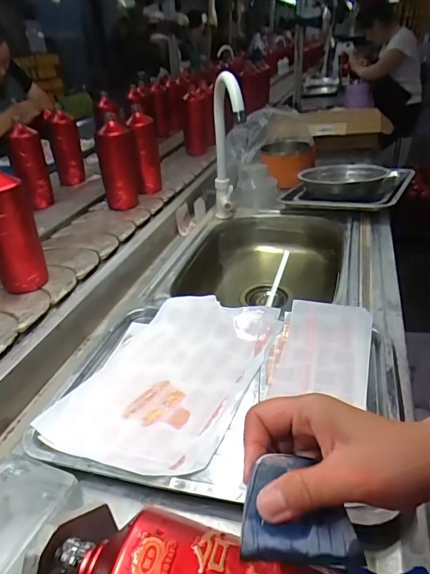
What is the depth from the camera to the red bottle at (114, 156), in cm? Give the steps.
Opposite edges: (110, 113), (123, 210)
Actual size across the line of sight ≈ 22.9 cm
Apparent size = √((123 − 110)² + (210 − 113)²) = 98 px
Focal length ≈ 420 px
Distance = focal length × actual size ÷ apparent size = 420 × 22.9 ÷ 98 = 98.1 cm
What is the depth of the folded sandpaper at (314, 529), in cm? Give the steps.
Opposite edges: (240, 546), (362, 546)
Actual size across the line of sight ≈ 7.3 cm
Apparent size = 362 − 240 = 122 px
Distance = focal length × actual size ÷ apparent size = 420 × 7.3 ÷ 122 = 25.1 cm
